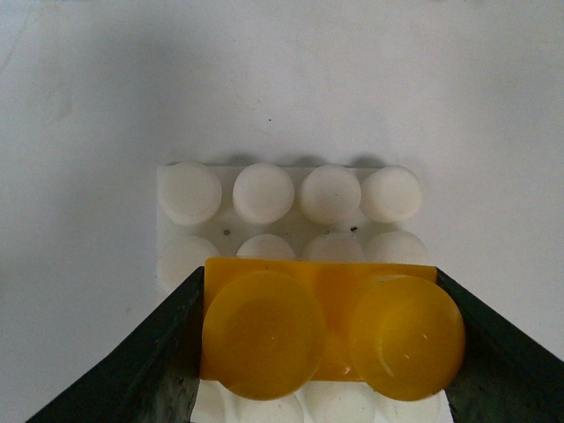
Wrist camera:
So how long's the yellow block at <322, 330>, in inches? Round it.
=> 2 in
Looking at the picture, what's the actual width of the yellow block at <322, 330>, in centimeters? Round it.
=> 3 cm
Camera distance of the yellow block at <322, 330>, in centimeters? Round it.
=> 8 cm
